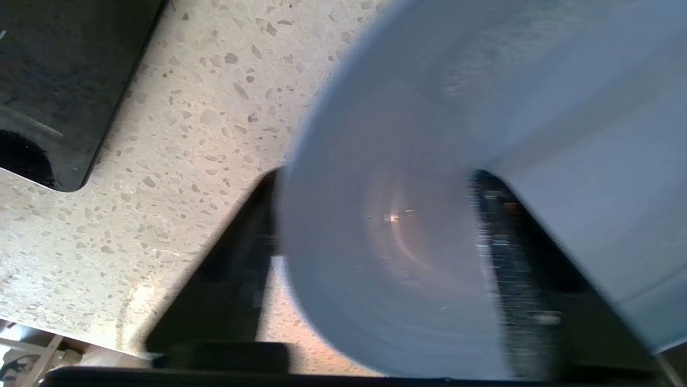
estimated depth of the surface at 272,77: 11.6 cm
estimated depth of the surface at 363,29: 10.8 cm
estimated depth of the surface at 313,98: 12.1 cm
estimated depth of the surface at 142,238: 15.0 cm
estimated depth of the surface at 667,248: 15.7 cm
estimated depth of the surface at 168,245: 15.4 cm
